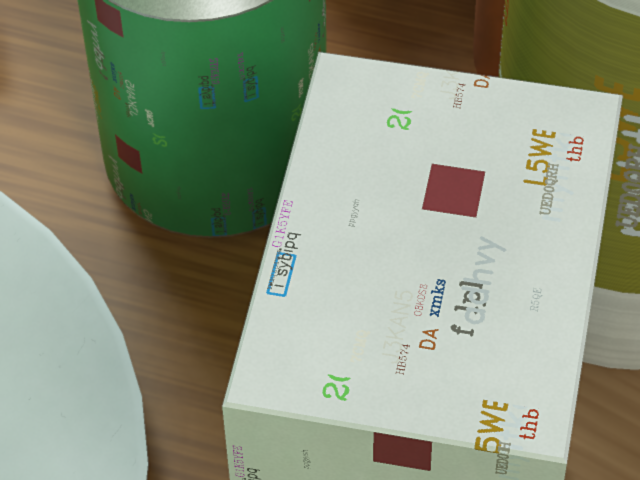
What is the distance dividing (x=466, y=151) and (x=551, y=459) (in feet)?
0.27

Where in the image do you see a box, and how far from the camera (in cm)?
(424, 280), 43.8 cm

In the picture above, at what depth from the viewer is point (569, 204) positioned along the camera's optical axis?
1.474 ft

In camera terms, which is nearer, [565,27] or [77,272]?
[565,27]

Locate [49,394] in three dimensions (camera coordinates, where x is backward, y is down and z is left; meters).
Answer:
(-0.605, 0.046, 0.080)

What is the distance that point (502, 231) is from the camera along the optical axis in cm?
44.5

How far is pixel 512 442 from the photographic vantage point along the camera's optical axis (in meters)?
0.41

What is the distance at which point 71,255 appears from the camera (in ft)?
2.06

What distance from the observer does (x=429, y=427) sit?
41.6 cm

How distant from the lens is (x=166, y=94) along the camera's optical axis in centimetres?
59.5

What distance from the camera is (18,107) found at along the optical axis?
2.258ft

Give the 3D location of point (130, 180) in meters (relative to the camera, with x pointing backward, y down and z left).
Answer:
(-0.641, -0.019, 0.060)

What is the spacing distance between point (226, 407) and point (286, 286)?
0.105ft

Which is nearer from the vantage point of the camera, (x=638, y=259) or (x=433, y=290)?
(x=433, y=290)

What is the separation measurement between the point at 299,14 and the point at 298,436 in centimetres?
19.5

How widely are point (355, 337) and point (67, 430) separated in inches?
7.45

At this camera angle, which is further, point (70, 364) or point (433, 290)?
point (70, 364)

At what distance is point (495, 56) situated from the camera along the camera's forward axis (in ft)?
2.20
